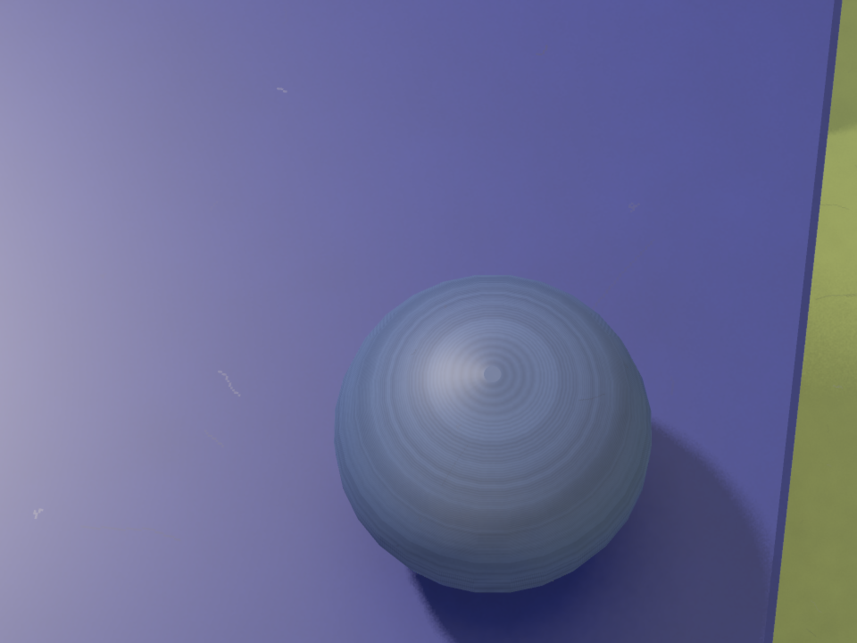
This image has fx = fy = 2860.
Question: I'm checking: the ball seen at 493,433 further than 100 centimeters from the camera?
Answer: no

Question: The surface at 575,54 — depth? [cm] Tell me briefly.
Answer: 67.3 centimeters or so.

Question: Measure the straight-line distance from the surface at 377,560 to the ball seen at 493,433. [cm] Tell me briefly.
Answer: Around 7.0 centimeters, point to point.

